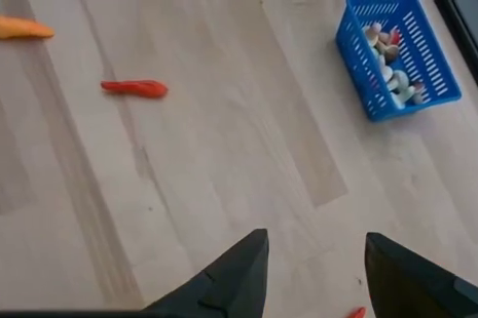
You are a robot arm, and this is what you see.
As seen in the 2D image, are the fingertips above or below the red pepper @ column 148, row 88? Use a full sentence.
The fingertips appear below the red pepper @ column 148, row 88 in the 2D image.

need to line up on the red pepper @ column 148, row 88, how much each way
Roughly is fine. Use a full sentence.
For the TCP to aim directly at the red pepper @ column 148, row 88, the required in-plane correction is 15 cm to the left and 3 cm up.

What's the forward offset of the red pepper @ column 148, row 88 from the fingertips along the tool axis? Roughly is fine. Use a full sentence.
Depth-wise, along the approach, the red pepper @ column 148, row 88 lies in front of the fingers by 24 cm.

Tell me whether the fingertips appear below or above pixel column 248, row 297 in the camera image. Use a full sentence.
In the camera image, the fingertips are above pixel column 248, row 297.

